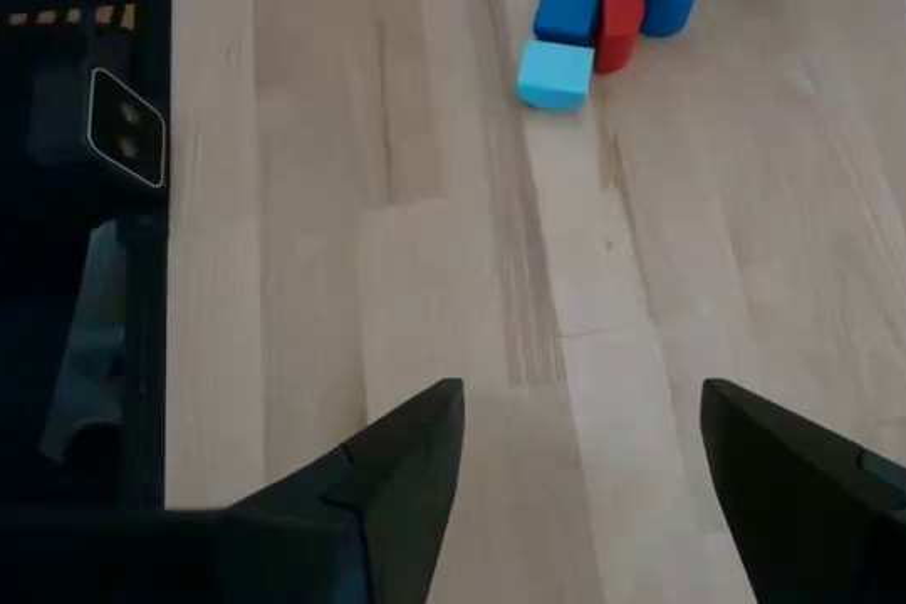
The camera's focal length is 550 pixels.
Determine the left-right offset of the blue half-round block at (653, 26) from the fingertips. In centimetres, please.
Answer: right 5.5
alignment move for the red cylinder block at (616, 52)? In centimetres, please.
Answer: right 3.5 / up 7.9
What's the approach-axis offset to the blue half-round block at (653, 26) from the fingertips? In centimetres, please. Leave out the unit.
Answer: 22.8
Tell me the distance from the viewpoint to the red cylinder block at (616, 52). In centimetres, please. Leave out the unit.
Answer: 28.5
